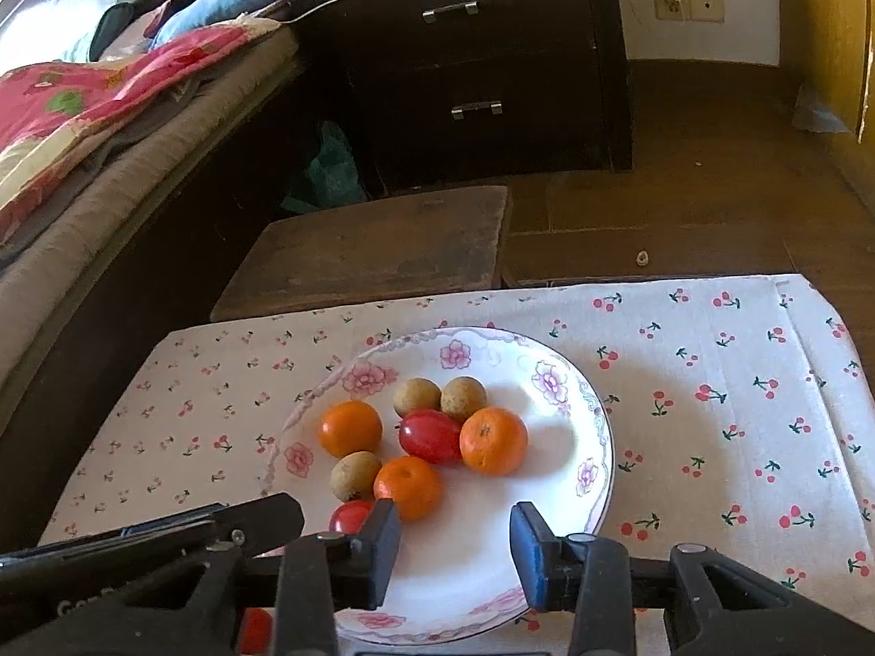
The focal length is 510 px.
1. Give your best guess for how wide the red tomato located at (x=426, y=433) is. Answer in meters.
The red tomato located at (x=426, y=433): about 0.03 meters.
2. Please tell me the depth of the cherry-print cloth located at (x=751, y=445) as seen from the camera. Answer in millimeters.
It's about 233 millimeters away.
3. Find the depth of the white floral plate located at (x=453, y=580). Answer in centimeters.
Somewhere near 23 centimeters.
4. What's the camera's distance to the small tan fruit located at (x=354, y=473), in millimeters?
Looks like 252 millimeters.
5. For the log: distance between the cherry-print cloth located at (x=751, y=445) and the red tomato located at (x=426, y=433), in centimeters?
About 17 centimeters, straight-line.
